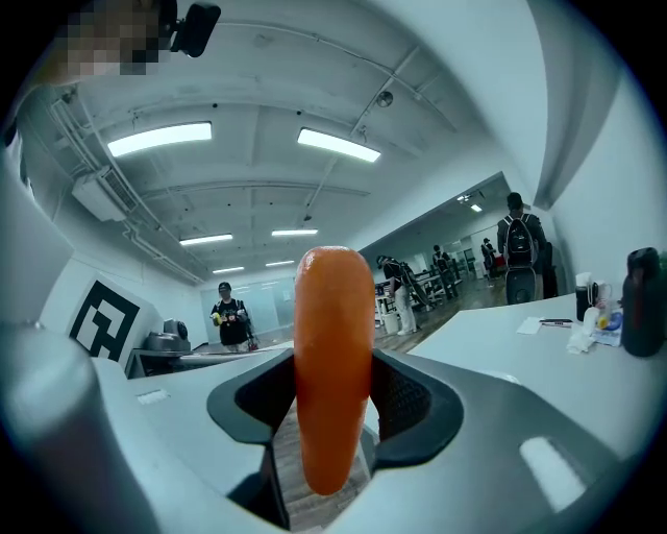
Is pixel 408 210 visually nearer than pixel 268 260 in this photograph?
Yes

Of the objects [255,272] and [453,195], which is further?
[255,272]

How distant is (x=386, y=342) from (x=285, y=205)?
369.4 centimetres

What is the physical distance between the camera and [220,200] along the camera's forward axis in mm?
2737

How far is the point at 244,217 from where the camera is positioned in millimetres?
3570

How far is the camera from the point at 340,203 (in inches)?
156.02

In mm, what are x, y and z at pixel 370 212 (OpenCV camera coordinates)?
(909, -1397, 3721)

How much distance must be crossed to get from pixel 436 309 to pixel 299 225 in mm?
4451

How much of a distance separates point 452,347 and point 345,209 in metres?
4.25

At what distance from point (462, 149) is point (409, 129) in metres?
0.91

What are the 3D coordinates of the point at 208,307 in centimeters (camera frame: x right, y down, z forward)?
(-419.3, 129.5, 441.2)

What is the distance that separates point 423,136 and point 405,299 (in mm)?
2831

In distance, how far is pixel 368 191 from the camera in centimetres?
354.1

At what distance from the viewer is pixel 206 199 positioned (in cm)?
254.4

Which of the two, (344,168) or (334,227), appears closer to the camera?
(344,168)

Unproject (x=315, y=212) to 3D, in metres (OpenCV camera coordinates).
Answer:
(-0.496, -1.514, 4.074)

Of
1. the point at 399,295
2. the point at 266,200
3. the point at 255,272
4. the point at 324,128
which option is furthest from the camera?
the point at 255,272

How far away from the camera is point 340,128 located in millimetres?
1832

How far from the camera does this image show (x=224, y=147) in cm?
162.8

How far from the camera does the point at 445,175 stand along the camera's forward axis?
2.07m

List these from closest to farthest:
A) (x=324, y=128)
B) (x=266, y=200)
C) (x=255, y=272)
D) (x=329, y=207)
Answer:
(x=324, y=128) < (x=266, y=200) < (x=329, y=207) < (x=255, y=272)

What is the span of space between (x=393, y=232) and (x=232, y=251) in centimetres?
495.1

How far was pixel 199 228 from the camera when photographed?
3.29m
